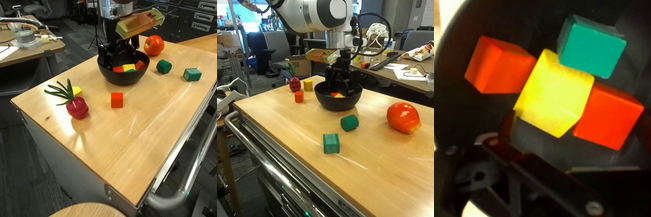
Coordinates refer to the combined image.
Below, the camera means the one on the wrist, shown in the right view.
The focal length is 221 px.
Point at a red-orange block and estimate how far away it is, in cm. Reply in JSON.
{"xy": [609, 117], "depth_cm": 15.4}
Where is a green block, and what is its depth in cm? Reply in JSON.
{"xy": [592, 50], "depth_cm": 12.8}
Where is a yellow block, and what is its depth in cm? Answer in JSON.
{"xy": [555, 96], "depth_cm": 14.6}
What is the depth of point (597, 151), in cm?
19.3
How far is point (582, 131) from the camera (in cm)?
15.9
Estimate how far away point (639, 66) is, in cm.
16.9
